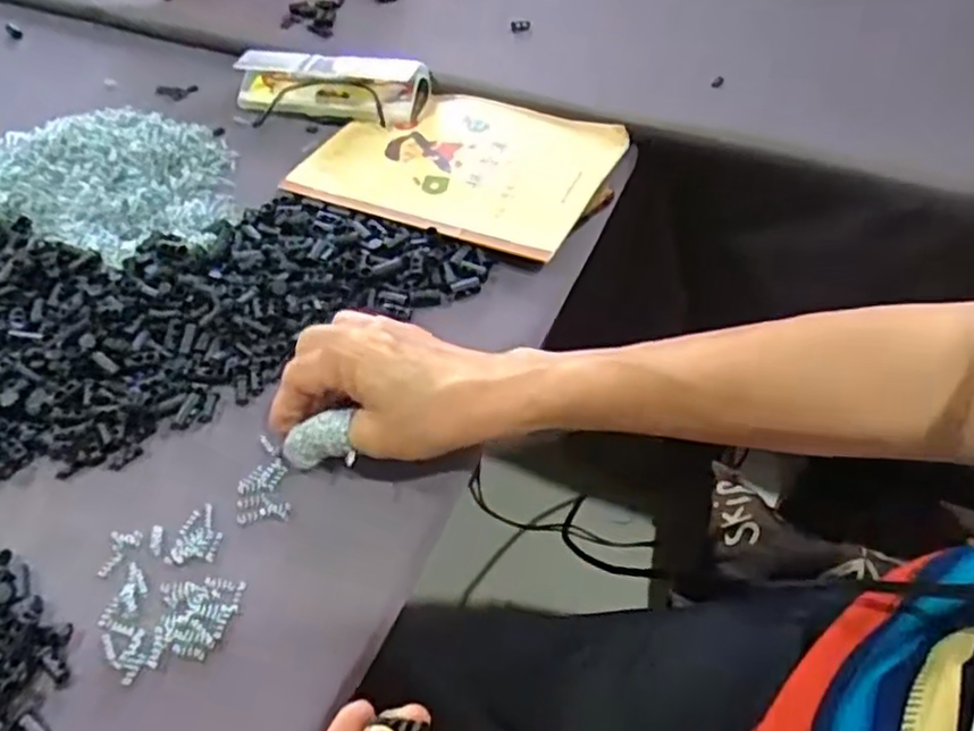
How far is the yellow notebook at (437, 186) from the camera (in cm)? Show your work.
Edges: (281, 186), (629, 140)
Actual span ≈ 24.8 cm
Span in the image = sqrt((629 - 281)^2 + (186 - 140)^2) = 351 px
Focal length ≈ 760 px
Depth = focal length * actual span / span in the image = 760 * 24.8 / 351 = 53.7 cm
